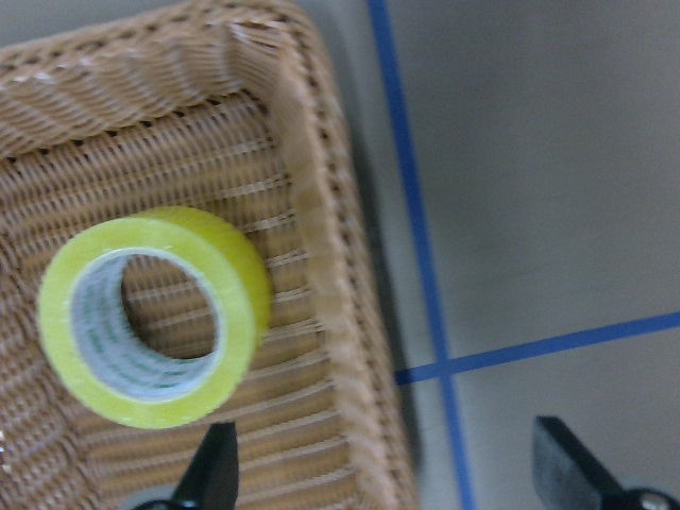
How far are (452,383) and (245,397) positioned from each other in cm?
13.2

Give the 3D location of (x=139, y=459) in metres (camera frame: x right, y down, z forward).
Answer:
(-0.132, 0.132, 0.315)

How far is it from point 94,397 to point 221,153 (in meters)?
0.15

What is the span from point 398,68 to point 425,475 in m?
0.26

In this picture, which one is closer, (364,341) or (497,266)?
(364,341)

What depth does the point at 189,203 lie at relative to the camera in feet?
0.93

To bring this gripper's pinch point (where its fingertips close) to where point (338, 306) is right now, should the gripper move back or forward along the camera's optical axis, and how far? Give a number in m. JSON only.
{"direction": "forward", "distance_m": 0.093}

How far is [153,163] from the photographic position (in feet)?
0.91

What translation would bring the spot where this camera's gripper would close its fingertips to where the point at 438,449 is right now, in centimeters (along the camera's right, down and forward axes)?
(5.1, 7.3, 16.8)

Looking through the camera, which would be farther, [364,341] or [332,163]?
[364,341]

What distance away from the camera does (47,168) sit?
27.7 cm

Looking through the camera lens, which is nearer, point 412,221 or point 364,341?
point 364,341

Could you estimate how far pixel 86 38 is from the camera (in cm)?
20.4

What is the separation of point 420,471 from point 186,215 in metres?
0.23

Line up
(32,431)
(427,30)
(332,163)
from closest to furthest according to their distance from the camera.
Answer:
(332,163) → (427,30) → (32,431)

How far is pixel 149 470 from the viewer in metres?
0.32

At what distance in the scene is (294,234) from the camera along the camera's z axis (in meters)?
0.29

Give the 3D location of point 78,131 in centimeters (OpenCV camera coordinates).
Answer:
(-14.4, -6.6, 26.5)

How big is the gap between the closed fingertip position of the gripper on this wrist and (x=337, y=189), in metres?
0.12

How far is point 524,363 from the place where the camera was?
0.31m

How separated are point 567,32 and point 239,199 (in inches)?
8.07

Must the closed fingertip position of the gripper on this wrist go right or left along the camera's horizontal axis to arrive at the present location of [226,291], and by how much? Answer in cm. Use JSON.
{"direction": "left", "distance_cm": 7.0}

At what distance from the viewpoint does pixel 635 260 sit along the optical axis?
0.30m

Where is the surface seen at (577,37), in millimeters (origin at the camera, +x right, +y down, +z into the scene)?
(129, -120, 271)

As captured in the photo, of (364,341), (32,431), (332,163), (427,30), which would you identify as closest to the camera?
(332,163)

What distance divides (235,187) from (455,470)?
23.5 cm

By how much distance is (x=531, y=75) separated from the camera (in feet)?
0.91
